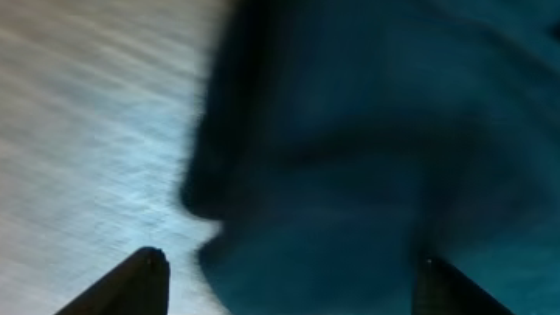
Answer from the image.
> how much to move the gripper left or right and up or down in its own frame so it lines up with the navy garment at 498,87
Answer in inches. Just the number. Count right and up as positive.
2.0, 0.8
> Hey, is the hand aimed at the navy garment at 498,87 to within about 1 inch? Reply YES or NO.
NO
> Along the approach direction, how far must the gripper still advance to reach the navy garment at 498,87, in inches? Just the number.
1.5
